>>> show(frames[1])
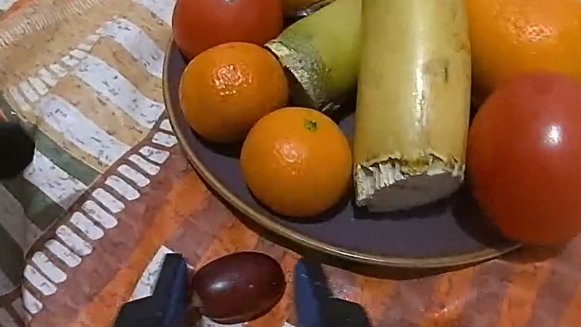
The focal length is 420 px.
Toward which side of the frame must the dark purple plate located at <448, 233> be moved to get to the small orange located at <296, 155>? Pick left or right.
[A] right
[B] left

B

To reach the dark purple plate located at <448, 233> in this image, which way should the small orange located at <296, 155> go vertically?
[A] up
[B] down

B

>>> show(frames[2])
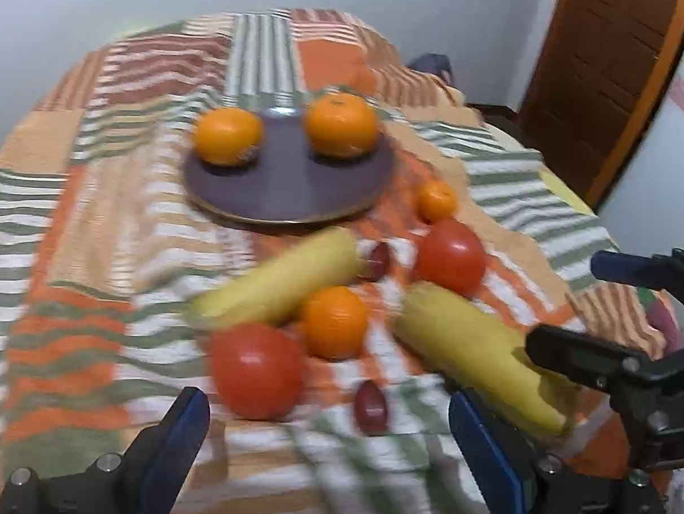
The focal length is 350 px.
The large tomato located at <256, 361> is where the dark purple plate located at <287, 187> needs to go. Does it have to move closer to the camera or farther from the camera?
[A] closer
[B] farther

A

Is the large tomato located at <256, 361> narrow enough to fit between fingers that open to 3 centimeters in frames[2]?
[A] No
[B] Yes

A

